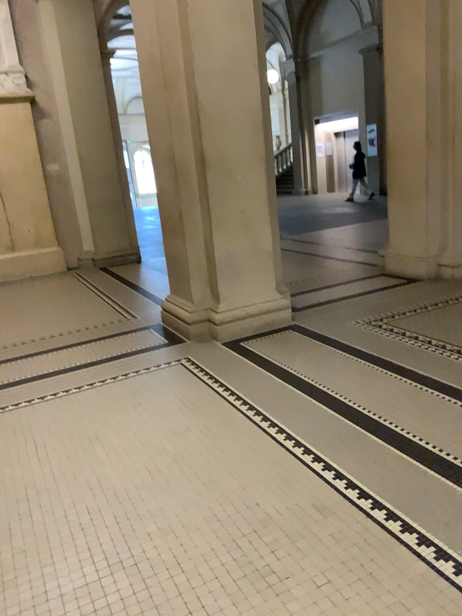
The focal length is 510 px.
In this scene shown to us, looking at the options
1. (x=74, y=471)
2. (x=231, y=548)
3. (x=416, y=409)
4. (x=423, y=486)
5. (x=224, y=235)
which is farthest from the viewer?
(x=224, y=235)

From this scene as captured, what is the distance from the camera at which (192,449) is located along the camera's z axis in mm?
2564

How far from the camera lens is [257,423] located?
2.75 metres

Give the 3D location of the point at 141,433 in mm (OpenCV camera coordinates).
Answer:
(-486, 686, 2783)

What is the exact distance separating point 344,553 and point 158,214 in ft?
10.7

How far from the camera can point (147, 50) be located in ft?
12.6

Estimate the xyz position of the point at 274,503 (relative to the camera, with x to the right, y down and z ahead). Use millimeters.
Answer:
(173, 805, 2107)

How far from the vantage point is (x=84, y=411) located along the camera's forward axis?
10.2 feet

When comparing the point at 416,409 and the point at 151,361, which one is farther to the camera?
the point at 151,361

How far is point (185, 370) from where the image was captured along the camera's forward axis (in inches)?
141

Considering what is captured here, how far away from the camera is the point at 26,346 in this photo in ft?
14.7

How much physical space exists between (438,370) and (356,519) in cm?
150

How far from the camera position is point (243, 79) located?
390 centimetres

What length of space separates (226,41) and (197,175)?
99 centimetres

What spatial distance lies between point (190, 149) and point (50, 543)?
2859 mm

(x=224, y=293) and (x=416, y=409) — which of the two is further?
(x=224, y=293)

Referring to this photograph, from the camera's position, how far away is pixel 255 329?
4.24 m

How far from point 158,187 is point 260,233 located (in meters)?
0.92

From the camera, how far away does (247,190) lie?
4125 mm

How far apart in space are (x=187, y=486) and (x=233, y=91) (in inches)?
115

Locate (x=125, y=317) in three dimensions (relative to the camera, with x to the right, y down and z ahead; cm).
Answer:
(-103, 11, 497)

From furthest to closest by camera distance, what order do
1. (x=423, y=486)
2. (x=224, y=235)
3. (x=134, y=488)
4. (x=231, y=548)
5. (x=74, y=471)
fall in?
(x=224, y=235), (x=74, y=471), (x=134, y=488), (x=423, y=486), (x=231, y=548)

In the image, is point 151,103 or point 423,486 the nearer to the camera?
point 423,486
